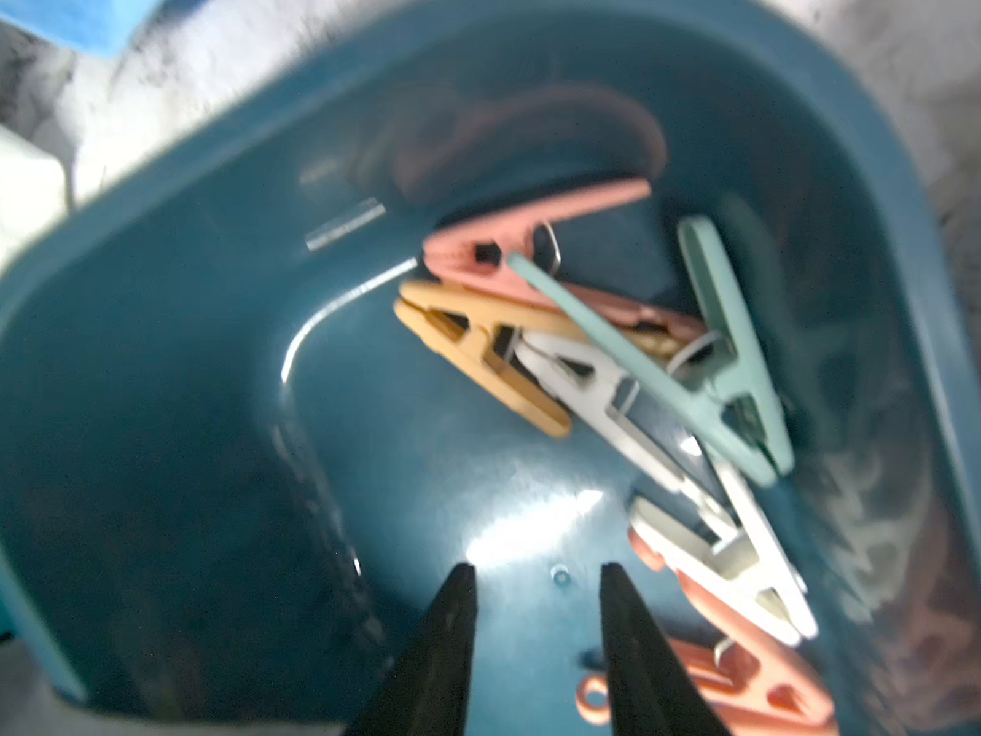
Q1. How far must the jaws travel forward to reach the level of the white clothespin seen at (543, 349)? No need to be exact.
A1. 4 centimetres

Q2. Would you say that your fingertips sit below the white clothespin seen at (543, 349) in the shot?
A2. yes

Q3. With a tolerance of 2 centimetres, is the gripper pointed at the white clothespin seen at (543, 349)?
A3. no

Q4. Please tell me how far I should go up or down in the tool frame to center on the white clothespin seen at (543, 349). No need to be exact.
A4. up 4 centimetres

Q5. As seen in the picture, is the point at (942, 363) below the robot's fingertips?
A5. no

